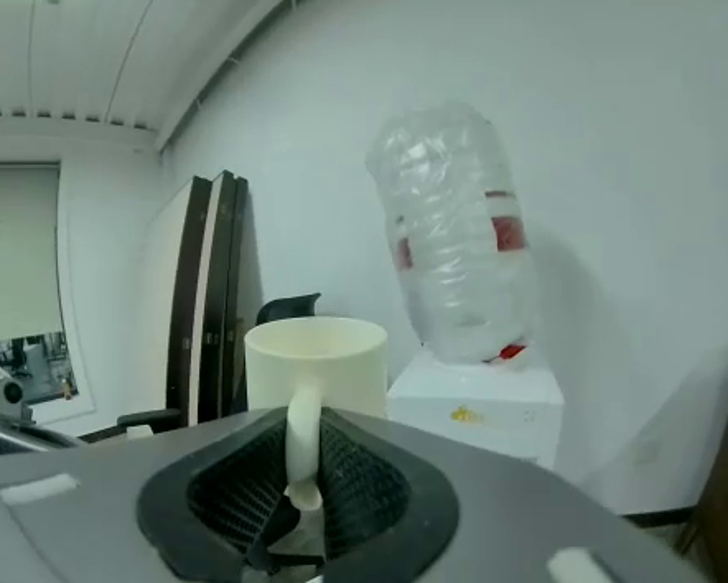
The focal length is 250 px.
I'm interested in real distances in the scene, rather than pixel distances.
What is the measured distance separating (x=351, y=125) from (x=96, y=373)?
2467mm

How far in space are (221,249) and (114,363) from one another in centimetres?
154.8

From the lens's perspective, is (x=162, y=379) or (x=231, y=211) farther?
(x=231, y=211)

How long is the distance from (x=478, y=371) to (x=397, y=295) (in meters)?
0.50

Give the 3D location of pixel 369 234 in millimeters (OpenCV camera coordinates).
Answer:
(25, -214, 933)

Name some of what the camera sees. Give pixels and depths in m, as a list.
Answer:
- cup (317, 363): 0.111 m

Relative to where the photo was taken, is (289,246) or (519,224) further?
(289,246)

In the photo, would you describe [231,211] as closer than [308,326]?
No

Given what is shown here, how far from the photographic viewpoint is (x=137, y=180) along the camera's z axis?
1.60 metres

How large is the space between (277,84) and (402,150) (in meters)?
1.23

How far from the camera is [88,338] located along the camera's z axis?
1.19 m

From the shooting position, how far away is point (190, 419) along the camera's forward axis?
0.87m

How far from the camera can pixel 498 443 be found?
34.9 centimetres

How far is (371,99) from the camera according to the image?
86.0cm

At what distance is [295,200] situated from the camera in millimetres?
1093

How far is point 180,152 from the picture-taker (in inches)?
66.31

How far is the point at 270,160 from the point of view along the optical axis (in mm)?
1151

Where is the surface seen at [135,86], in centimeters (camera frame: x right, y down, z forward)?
(-169.4, -167.3, 108.5)
